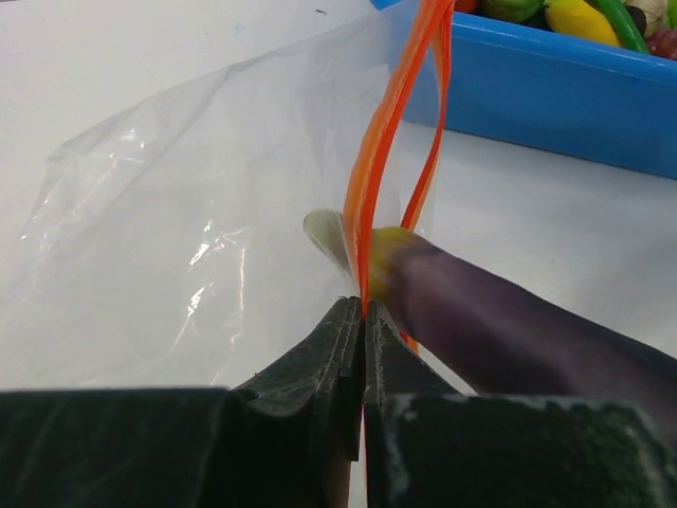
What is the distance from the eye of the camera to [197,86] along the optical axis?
409 mm

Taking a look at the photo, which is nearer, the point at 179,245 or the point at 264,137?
the point at 179,245

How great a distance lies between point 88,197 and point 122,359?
128 millimetres

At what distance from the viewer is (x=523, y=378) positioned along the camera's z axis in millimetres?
136

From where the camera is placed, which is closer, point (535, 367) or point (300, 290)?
point (535, 367)

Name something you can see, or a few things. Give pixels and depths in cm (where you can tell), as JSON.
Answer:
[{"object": "clear zip-top bag", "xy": [179, 245]}, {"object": "blue plastic bin", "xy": [613, 102], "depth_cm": 32.1}]

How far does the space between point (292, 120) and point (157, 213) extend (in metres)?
0.133

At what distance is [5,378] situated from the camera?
295 millimetres

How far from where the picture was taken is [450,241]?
1.170 ft

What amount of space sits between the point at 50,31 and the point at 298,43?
8.49 inches

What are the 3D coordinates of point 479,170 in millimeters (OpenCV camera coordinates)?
(123, -72, 389)

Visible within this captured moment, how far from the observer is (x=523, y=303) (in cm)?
14.8

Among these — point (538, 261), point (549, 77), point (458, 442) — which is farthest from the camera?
point (538, 261)

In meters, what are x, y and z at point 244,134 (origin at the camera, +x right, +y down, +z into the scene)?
(-0.076, -0.098, 0.386)

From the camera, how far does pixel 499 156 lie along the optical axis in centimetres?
39.9

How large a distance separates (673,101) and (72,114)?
0.458 metres

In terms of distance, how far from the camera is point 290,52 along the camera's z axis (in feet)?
1.408

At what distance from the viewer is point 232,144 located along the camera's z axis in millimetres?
381
